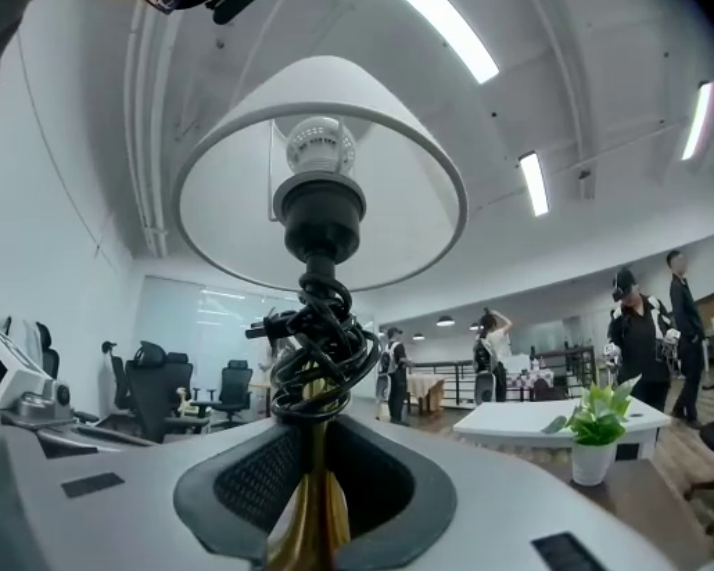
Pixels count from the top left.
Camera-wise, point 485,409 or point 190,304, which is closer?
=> point 485,409
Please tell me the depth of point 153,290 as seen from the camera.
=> approx. 252 cm
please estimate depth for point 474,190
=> approx. 324 cm
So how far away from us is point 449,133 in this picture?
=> approx. 235 cm
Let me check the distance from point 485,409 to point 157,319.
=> approx. 424 cm
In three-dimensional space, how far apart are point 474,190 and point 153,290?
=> approx. 558 cm
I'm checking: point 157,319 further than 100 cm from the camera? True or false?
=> true
